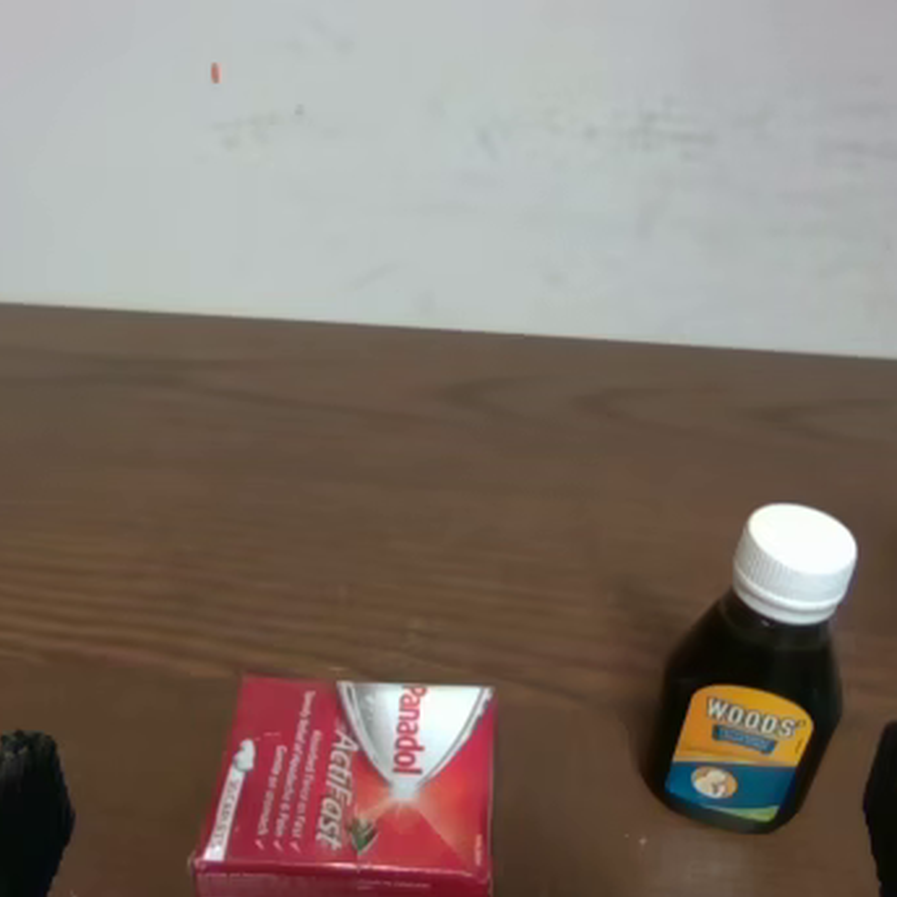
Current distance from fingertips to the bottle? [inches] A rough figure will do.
7 inches
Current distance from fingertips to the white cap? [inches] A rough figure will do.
6 inches
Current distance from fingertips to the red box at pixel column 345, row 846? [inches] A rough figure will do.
6 inches
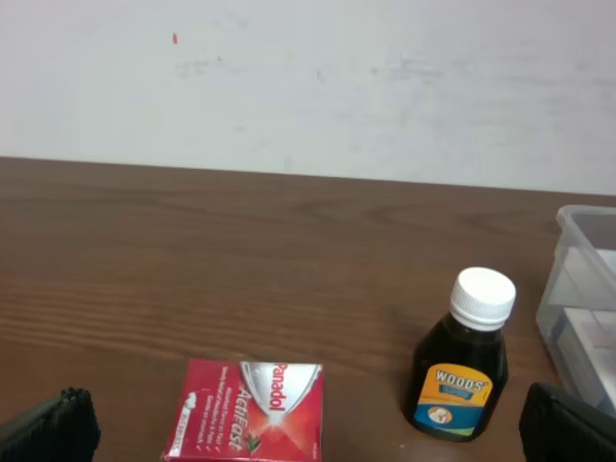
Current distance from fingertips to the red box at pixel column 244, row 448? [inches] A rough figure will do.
6 inches
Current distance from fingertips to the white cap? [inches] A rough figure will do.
6 inches
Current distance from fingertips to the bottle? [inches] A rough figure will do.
7 inches
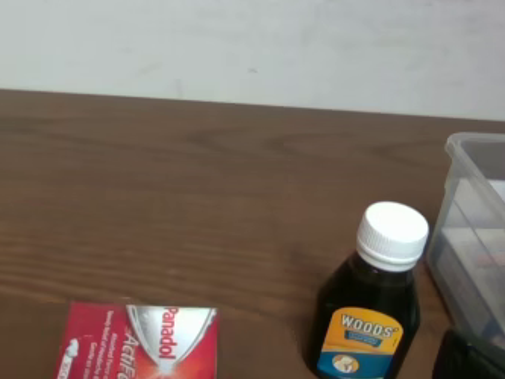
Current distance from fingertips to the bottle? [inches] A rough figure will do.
7 inches
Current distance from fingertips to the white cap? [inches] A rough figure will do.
6 inches
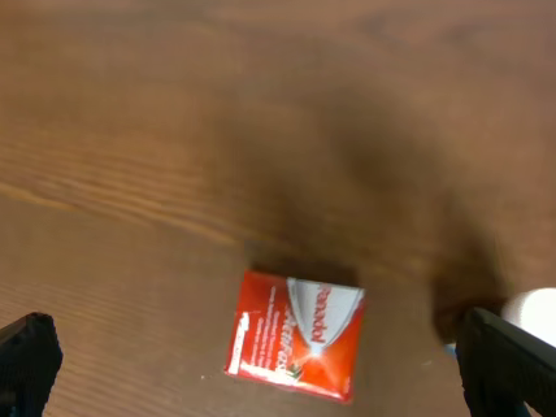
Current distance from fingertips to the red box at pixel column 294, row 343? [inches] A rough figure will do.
8 inches
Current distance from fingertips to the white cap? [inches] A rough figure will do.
7 inches
